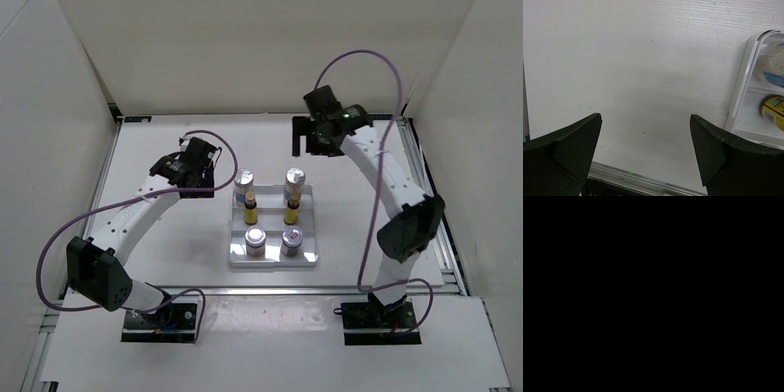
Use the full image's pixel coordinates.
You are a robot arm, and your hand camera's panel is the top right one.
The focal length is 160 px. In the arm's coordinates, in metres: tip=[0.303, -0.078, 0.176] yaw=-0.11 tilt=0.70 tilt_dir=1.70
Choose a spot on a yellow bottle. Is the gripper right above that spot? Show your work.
Yellow bottle: pixel (774, 110)
Where the gripper would land: (665, 90)
Gap right in the picture ≈ 0.162 m
Gap up in the picture ≈ -0.015 m
Picture right, in the arm's axes = (cos(yaw), sin(yaw)) = (cos(-0.11), sin(-0.11)) = (0.994, -0.110)
Picture up, in the arm's axes = (-sin(yaw), cos(yaw)) = (0.110, 0.994)
Move = gap right × picture right + gap up × picture up = 0.162 × (0.994, -0.110) + (-0.015) × (0.110, 0.994) = (0.159, -0.033) m
Goal = tip + move = (0.303, -0.078) + (0.159, -0.033) = (0.462, -0.111) m
Distance to move = √(0.159² + (-0.033)²) = 0.162 m
Lined up (within 0.02 m)? 0.162 ≥ 0.02, so no
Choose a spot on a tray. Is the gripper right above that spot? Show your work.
Tray: pixel (743, 82)
Where the gripper would land: (665, 90)
Gap right in the picture ≈ 0.121 m
Gap up in the picture ≈ 0.024 m
Picture right, in the arm's axes = (cos(yaw), sin(yaw)) = (cos(-0.11), sin(-0.11)) = (0.994, -0.110)
Picture up, in the arm's axes = (-sin(yaw), cos(yaw)) = (0.110, 0.994)
Move = gap right × picture right + gap up × picture up = 0.121 × (0.994, -0.110) + 0.024 × (0.110, 0.994) = (0.123, 0.011) m
Goal = tip + move = (0.303, -0.078) + (0.123, 0.011) = (0.426, -0.067) m
Distance to move = √(0.123² + 0.011²) = 0.123 m
Lined up (within 0.02 m)? 0.123 ≥ 0.02, so no
